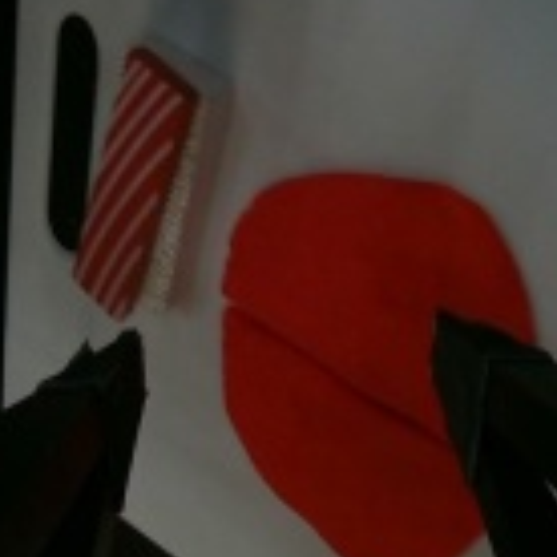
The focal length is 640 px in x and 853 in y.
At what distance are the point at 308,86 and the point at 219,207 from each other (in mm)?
50

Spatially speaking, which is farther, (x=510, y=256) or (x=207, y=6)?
(x=207, y=6)

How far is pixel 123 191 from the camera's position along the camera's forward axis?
0.214 metres

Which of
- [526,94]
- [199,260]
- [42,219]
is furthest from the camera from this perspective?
[42,219]

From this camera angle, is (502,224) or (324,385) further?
(324,385)

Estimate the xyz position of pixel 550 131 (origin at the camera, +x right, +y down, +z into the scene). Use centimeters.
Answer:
(7.5, -3.1, 17.8)

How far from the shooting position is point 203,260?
244 millimetres

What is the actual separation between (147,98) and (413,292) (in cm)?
9.8

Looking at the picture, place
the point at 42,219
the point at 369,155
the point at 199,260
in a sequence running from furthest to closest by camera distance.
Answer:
the point at 42,219 → the point at 199,260 → the point at 369,155

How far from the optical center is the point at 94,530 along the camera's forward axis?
115 mm

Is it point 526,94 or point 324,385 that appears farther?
point 324,385

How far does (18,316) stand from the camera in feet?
1.017

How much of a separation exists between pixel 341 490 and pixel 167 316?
0.087 metres

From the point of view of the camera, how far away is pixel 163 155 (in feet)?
0.668

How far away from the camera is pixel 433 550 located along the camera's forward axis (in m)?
0.227

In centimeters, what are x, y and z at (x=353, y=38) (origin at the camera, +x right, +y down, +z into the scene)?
(2.3, -5.6, 19.7)

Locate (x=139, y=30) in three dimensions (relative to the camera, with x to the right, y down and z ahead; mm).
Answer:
(-52, -69, 234)

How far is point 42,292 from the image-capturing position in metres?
0.296

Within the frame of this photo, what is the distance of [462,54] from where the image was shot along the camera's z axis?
184mm

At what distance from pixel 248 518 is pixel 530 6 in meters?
0.181

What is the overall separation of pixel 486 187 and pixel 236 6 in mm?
93

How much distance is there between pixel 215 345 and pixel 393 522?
84mm

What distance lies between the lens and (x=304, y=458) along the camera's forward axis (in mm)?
244
